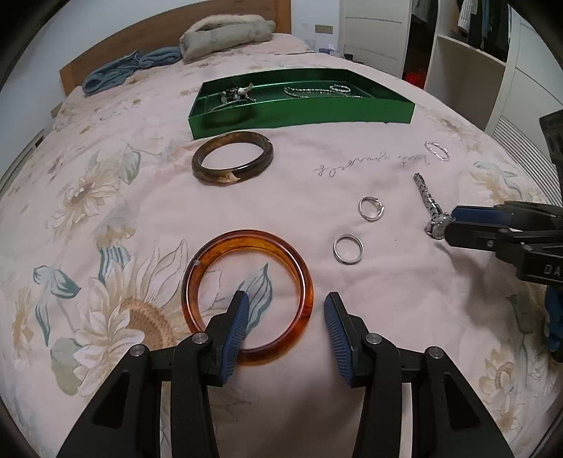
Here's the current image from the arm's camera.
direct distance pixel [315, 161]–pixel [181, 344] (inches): 6.6
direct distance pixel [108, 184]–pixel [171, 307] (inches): 7.1
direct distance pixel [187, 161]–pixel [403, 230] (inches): 7.8
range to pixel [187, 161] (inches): 7.3
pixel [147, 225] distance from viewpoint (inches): 5.6
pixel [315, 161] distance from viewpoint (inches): 7.0
